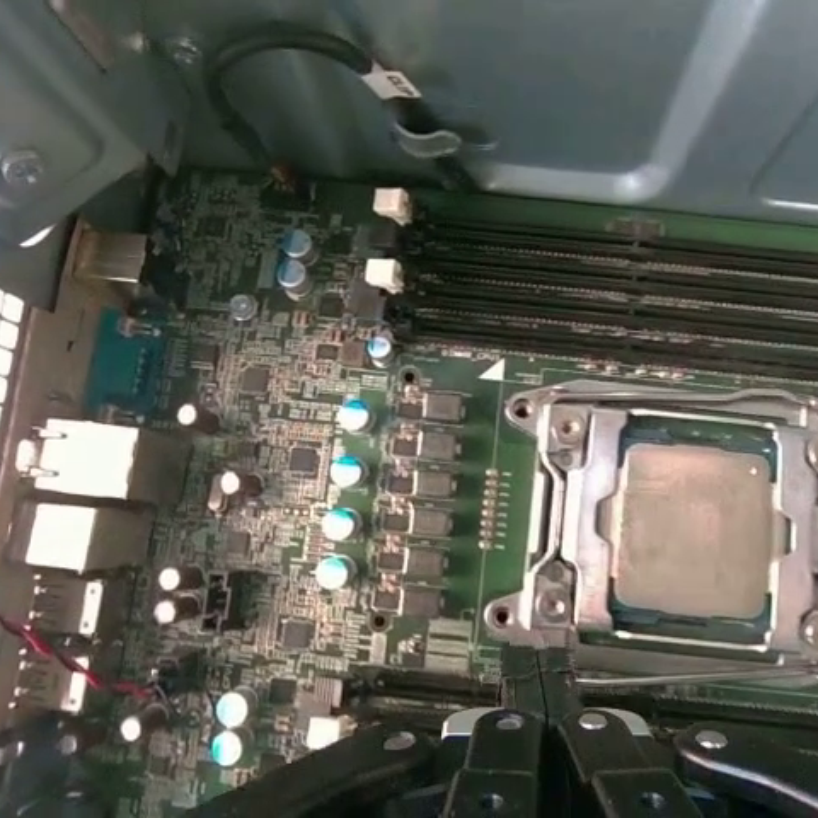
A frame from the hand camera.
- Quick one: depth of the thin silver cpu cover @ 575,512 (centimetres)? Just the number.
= 17.6
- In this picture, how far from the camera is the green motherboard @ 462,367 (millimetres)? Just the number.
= 189
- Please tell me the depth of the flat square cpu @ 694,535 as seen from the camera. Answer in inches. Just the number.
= 6.8
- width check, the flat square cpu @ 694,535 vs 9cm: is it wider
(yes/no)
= no
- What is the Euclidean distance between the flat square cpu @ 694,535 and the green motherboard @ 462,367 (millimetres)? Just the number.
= 76
